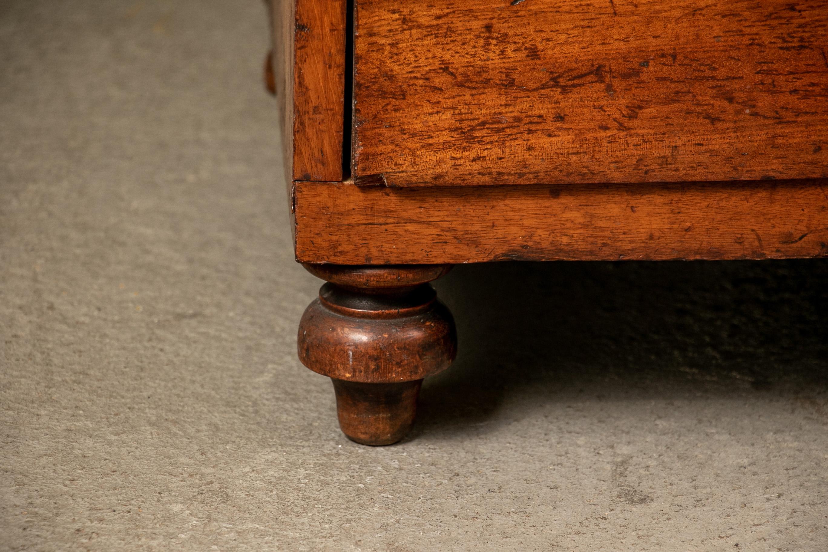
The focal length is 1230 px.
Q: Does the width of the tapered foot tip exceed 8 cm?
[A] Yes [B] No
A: [B] No
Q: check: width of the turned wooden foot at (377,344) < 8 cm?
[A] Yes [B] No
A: [B] No
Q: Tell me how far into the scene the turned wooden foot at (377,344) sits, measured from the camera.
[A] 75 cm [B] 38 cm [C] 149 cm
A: [A] 75 cm
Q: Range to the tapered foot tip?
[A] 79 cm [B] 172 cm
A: [A] 79 cm
